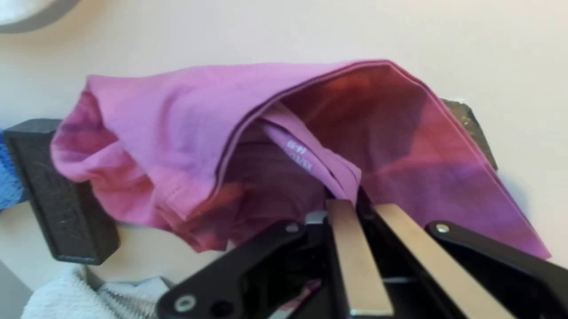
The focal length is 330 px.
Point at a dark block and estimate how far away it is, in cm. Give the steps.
Position in the image: (67, 195)
Opposite edges: (33, 119), (95, 265)
Size in the image = √((95 − 33)² + (265 − 119)²) = 159 px
True size ≈ 13.1 cm
Distance = focal length × true size / size in the image = 330 × 13.1 / 159 = 27.2 cm
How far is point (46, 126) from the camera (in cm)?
24.5
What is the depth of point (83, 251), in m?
0.285
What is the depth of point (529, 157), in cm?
20.4
